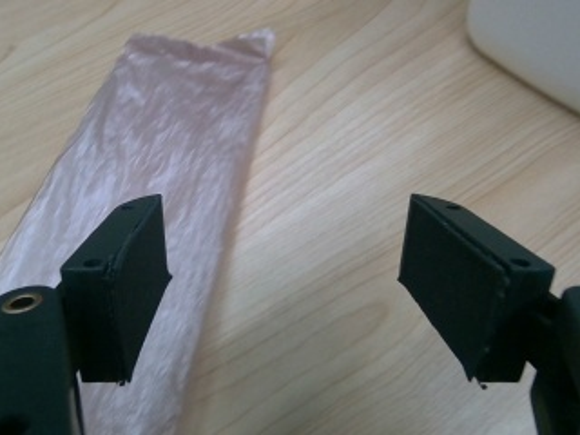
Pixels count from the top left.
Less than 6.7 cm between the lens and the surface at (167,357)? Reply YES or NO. NO
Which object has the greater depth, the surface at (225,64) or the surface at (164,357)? Probably the surface at (225,64).
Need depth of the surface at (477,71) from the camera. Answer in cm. Approximately 19.0 cm.
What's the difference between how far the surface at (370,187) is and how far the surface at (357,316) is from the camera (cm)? The surface at (370,187) is 2.6 cm farther back.
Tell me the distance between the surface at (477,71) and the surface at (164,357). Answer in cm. 18.3 cm or so.
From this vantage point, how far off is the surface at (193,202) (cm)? It's about 15.2 cm away.
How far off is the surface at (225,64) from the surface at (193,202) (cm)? Close to 8.2 cm.
